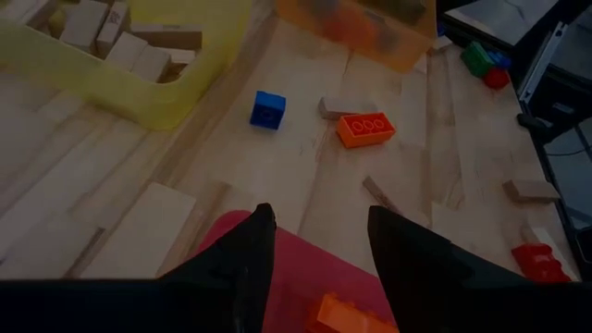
1. Nudging the tan wooden block at <85, 22> so it sits nearer the image's vertical centre line means moving it which way, right or left? Return JSON.
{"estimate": "right"}
2. Which side of the small blue brick at <265, 116> is the inner side, facing the tan wooden block at <85, 22>, in the image, left or right? Return JSON.
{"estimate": "left"}
3. In a Cartesian frame with y pointing up over the image, would subtracting the y of the small blue brick at <265, 116> from the y of the tan wooden block at <85, 22> give a negative or positive number? Return JSON.
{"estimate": "positive"}
